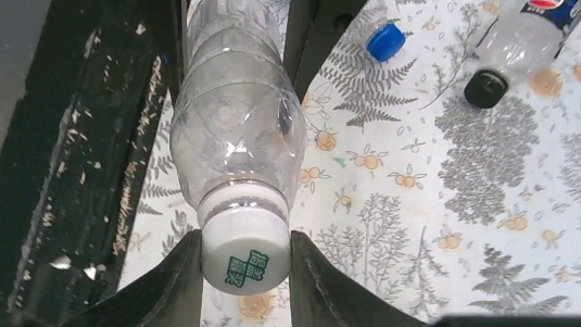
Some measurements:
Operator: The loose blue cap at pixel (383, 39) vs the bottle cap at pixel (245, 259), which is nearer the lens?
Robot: the bottle cap
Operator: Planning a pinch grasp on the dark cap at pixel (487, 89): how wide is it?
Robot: 1.1 in
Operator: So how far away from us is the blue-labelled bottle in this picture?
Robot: 13.6 in
